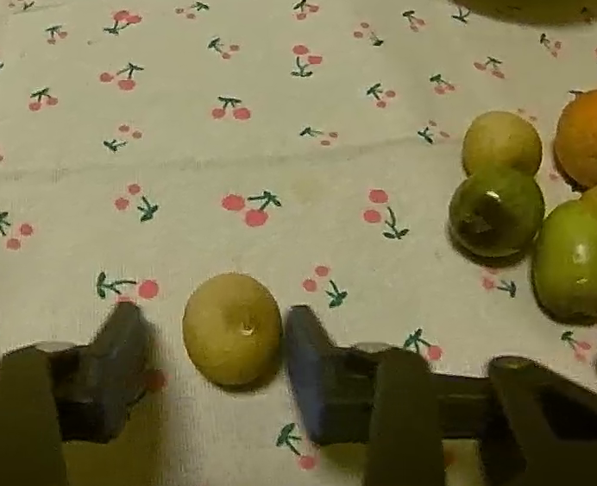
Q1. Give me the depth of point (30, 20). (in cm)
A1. 23.7 centimetres.

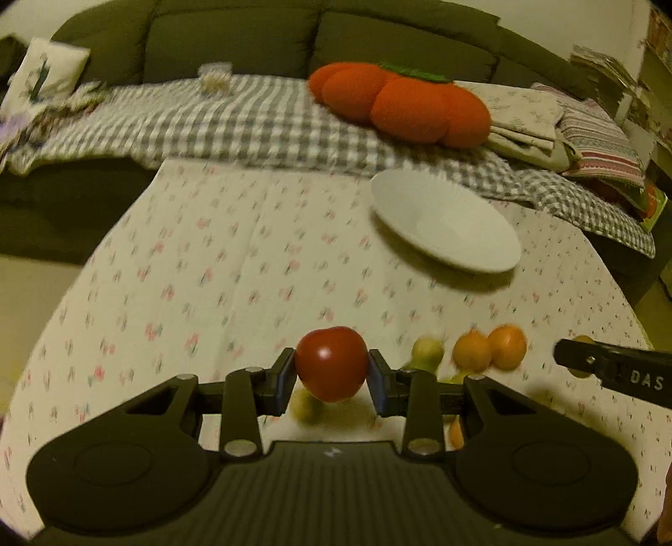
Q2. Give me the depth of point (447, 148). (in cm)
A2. 51.0 centimetres.

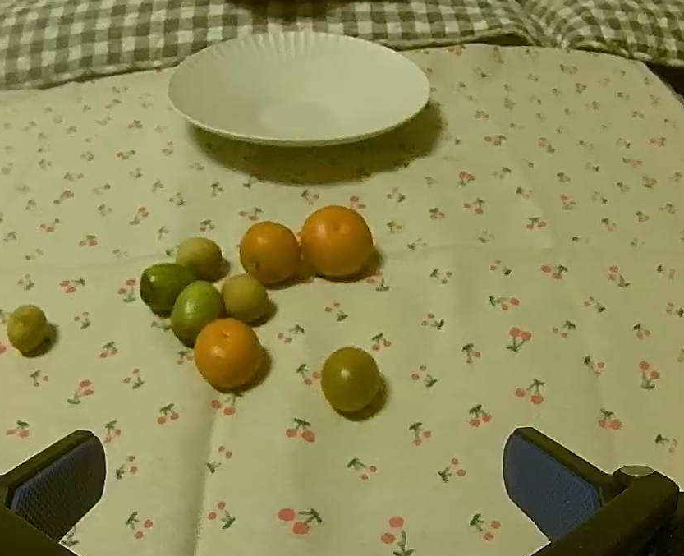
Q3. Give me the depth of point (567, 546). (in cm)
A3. 7.0 centimetres.

